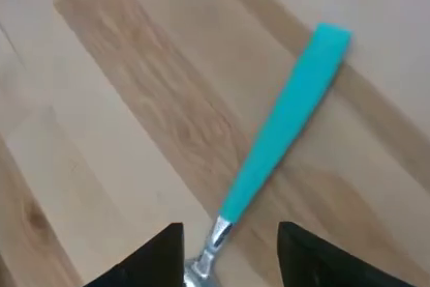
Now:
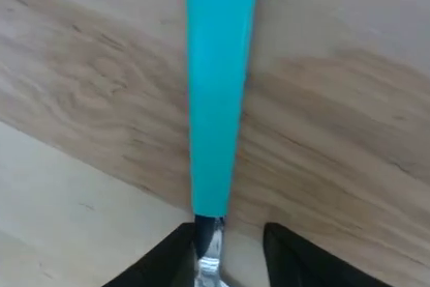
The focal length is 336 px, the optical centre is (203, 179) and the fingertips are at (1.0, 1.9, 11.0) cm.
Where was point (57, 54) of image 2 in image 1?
[192, 109]
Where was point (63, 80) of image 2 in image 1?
[187, 122]
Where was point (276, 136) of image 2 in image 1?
[282, 200]
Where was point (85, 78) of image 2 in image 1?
[200, 126]
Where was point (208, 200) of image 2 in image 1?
[229, 210]
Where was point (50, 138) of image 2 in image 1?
[162, 145]
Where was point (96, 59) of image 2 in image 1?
[211, 121]
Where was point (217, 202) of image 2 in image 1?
[235, 212]
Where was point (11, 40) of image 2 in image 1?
[174, 91]
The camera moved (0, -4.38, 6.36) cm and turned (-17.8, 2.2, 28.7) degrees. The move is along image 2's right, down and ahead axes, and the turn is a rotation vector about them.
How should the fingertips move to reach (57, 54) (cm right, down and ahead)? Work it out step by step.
In image 1: (192, 109)
Lens distortion: small
With the camera's turn undone = (192, 109) rotated by (17.8, -2.2, -28.7) degrees = (113, 13)
Disparity in x = 113 - 57 = 56 px
Pixels from centre = 113 - 203 = -90 px
Depth = (focal length · move right - pixels from centre · move ahead) / disparity = (336 · 0 - (-90) · 6.36) / 56 = (0 - (-572.4)) / 56 = 572.4 / 56 = 10.2 cm
Right of the camera = (x - centre x) · depth / focal length = (57 - 203) · 10.2 / 336 = -4.4 cm
Down from the camera = (y - centre y) · depth / focal length = (54 - 179) · 10.2 / 336 = -3.8 cm
From the fingertips = (right, down, depth) - fingertips = (-4.4, -3.8, 10.2) - (1.0, 1.9, 11.0) = (-5.4, -5.7, -0.8) cm
Is that point where the fingertips would close? no
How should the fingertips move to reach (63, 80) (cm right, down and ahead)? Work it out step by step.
In image 1: (187, 122)
Lens distortion: small
With the camera's turn undone = (187, 122) rotated by (17.8, -2.2, -28.7) degrees = (116, 29)
Disparity in x = 116 - 63 = 53 px
Pixels from centre = 116 - 203 = -87 px
Depth = (focal length · move right - pixels from centre · move ahead) / disparity = (336 · 0 - (-87) · 6.36) / 53 = (0 - (-553.32)) / 53 = 553.32 / 53 = 10.4 cm
Right of the camera = (x - centre x) · depth / focal length = (63 - 203) · 10.4 / 336 = -4.3 cm
Down from the camera = (y - centre y) · depth / focal length = (80 - 179) · 10.4 / 336 = -3.1 cm
From the fingertips = (right, down, depth) - fingertips = (-4.3, -3.1, 10.4) - (1.0, 1.9, 11.0) = (-5.3, -5.0, -0.6) cm
Is that point where the fingertips would close? no
